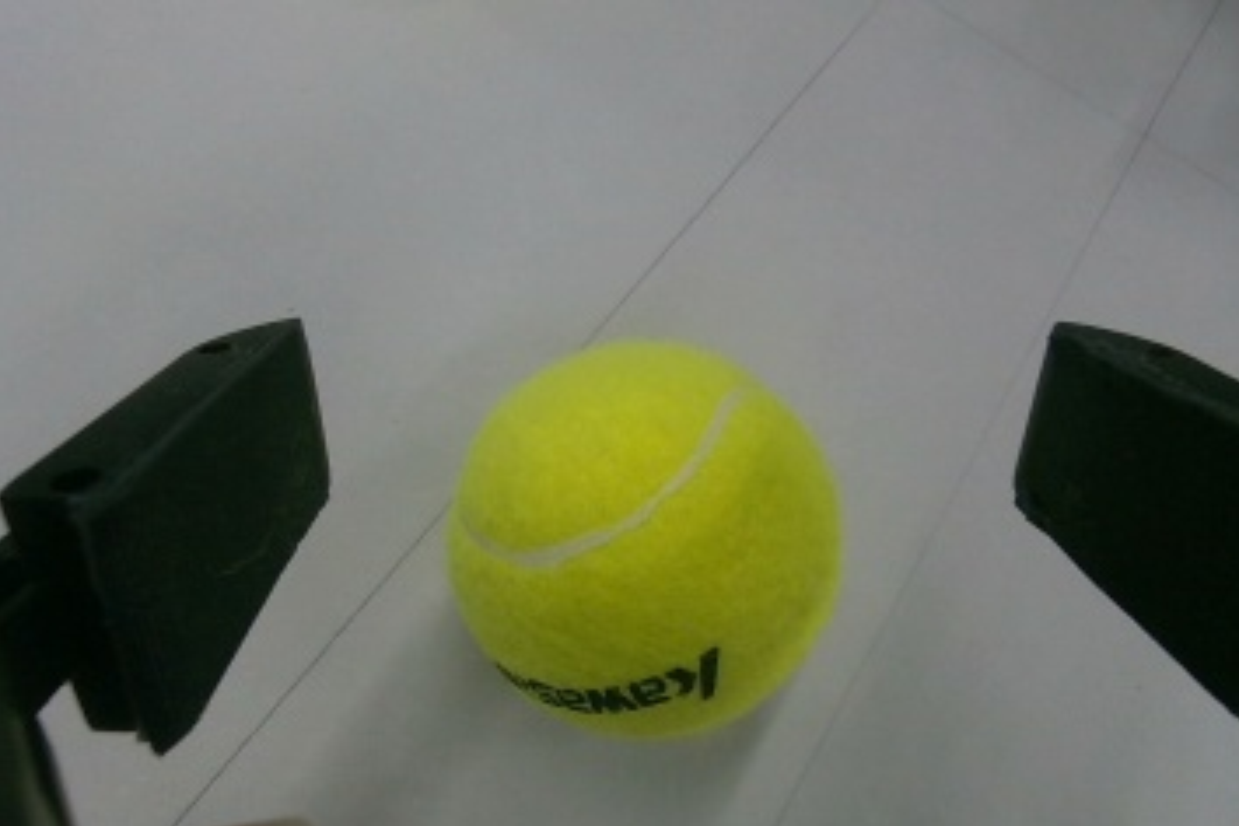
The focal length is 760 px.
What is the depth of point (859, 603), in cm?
16.6
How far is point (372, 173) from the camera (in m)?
0.187
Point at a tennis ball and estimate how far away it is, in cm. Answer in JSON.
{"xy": [645, 516], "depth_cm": 10.4}
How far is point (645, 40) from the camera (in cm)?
21.8
